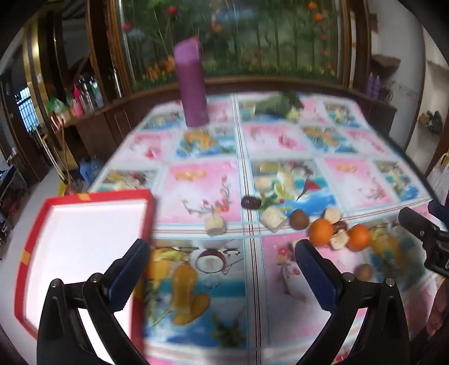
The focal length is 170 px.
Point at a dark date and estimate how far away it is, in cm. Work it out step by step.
Position in the image: (251, 202)
Edge pixels: (241, 201), (261, 204)
Size in the image = sqrt((261 - 241)^2 + (204 - 201)^2) = 20 px
Physical size ≈ 2.6 cm
Depth = focal length * physical size / size in the image = 170 * 2.6 / 20 = 22.1 cm
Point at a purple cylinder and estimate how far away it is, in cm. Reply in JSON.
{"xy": [190, 84], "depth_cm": 33.6}
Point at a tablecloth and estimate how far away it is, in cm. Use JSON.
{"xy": [202, 191], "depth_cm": 25.4}
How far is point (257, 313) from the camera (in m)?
0.130
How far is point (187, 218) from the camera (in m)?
0.221
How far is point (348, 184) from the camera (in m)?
0.231
